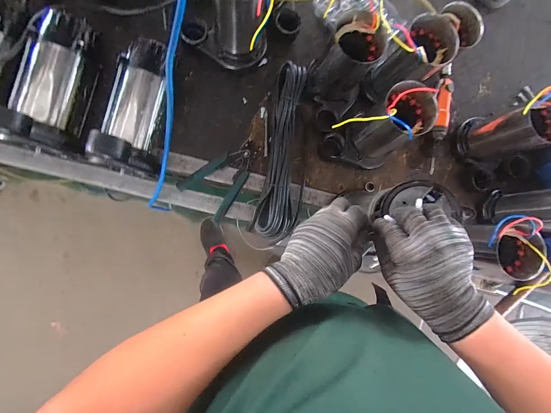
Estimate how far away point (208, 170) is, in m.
0.554
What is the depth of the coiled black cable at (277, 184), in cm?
56.3
